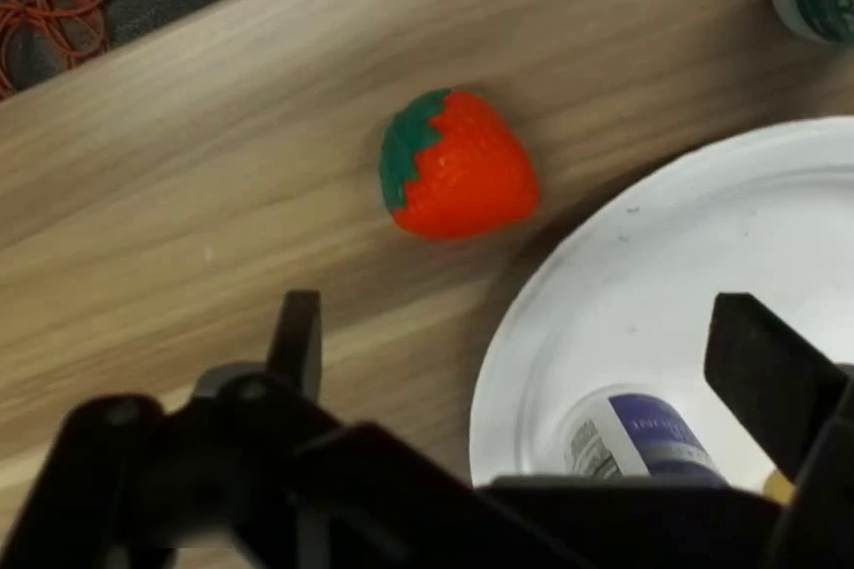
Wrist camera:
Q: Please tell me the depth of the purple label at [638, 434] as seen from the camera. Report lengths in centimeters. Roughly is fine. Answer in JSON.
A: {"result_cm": 24}
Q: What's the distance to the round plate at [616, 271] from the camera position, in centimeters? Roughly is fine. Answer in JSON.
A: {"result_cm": 25}
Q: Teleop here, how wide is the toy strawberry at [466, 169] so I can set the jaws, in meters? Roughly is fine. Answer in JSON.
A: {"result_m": 0.04}
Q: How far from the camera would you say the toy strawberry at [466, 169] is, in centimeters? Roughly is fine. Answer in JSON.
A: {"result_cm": 20}
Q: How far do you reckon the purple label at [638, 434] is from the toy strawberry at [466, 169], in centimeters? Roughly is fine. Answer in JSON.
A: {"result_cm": 11}
